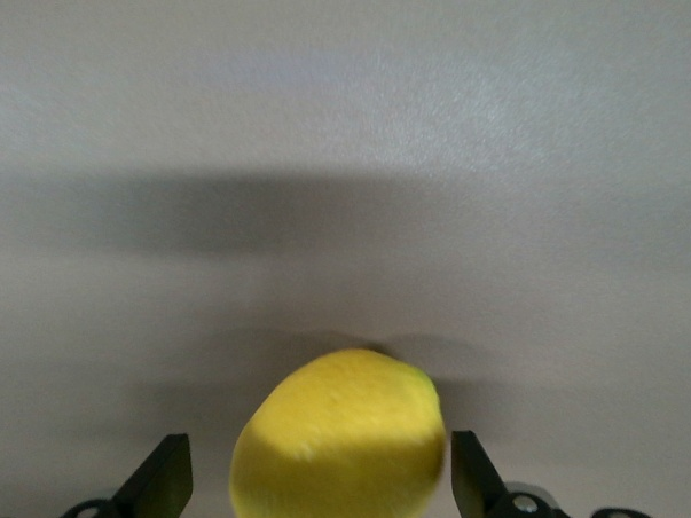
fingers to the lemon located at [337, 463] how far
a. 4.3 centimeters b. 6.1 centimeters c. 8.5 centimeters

a.

